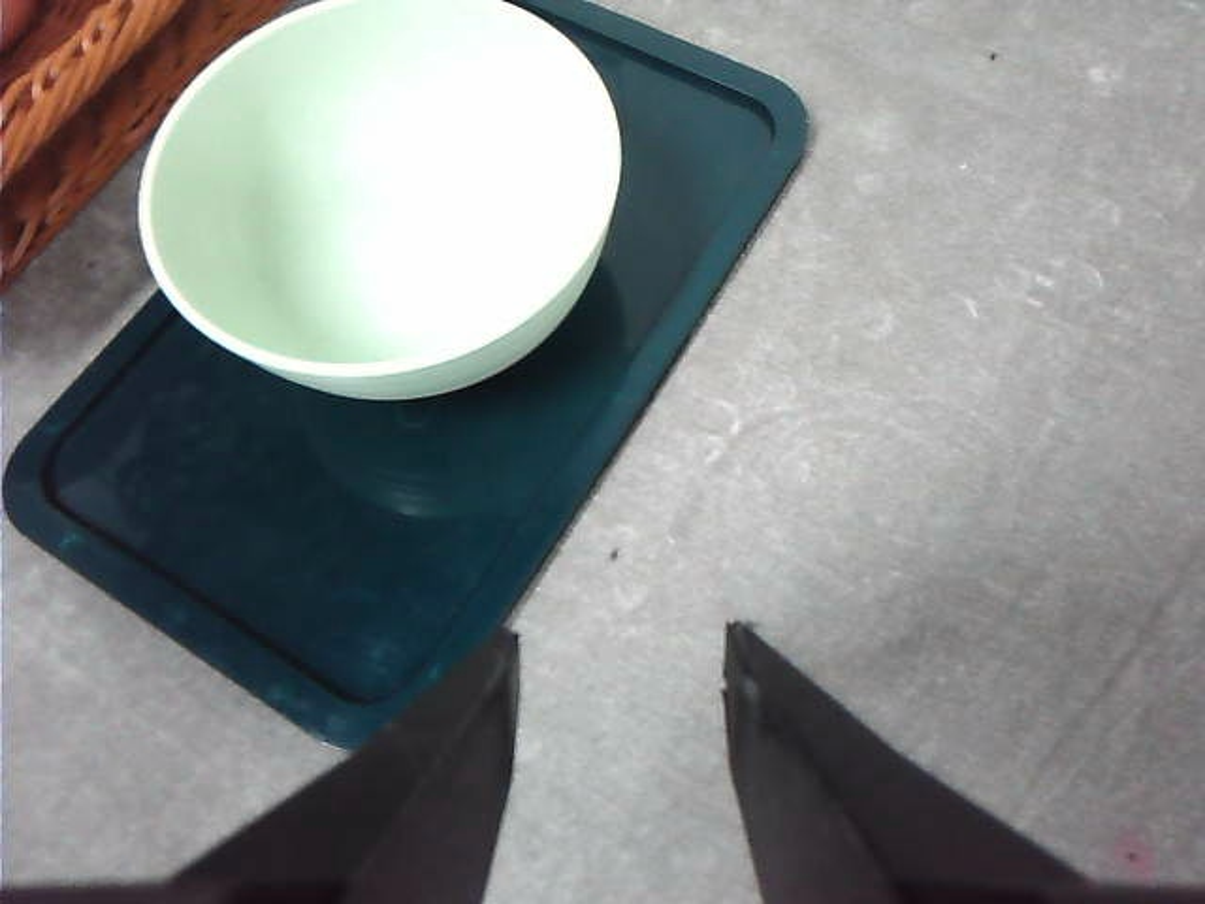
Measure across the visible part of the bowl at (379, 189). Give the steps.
True span ≈ 13.0 cm
Edges: (140, 199), (614, 199)
Apparent span = 614 − 140 = 474 px
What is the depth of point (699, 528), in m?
0.260
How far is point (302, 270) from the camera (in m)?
0.282
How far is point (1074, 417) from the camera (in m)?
0.269
